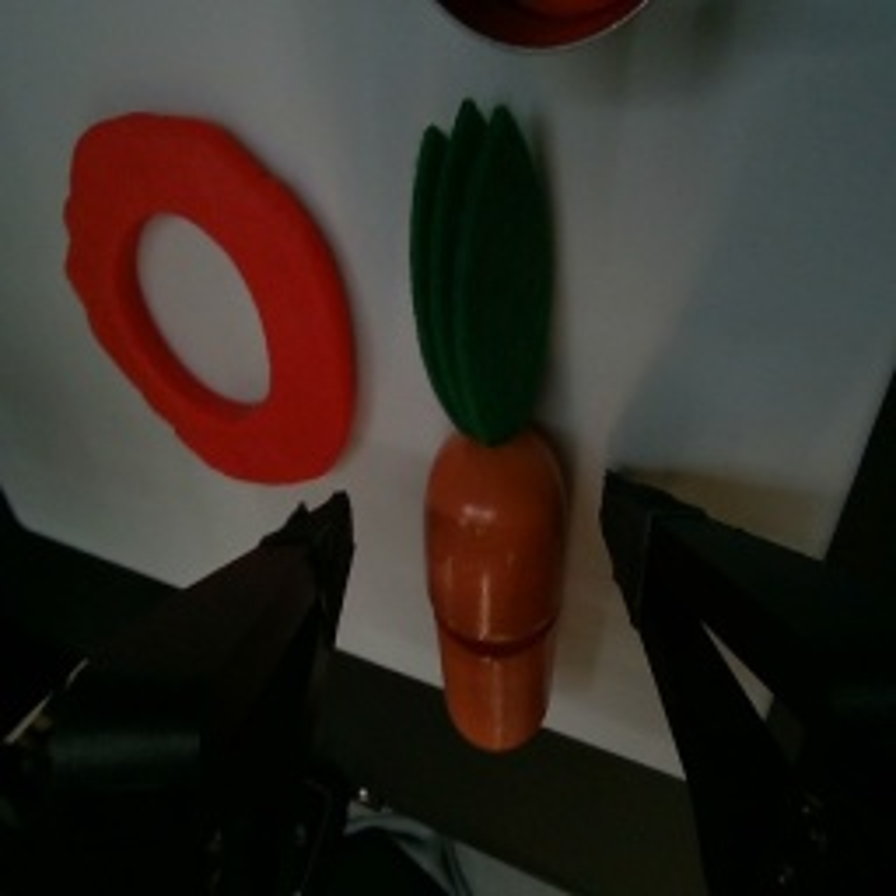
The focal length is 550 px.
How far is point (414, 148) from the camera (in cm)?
13.2
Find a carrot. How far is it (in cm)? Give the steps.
Position in the image: (495, 579)
Edges: (428, 591), (561, 591)
Apparent size = 561 - 428 = 133 px
Real size: about 3.5 cm
Depth = focal length * real size / apparent size = 550 * 3.5 / 133 = 14.5 cm
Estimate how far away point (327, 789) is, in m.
0.312
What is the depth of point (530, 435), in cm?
14.1
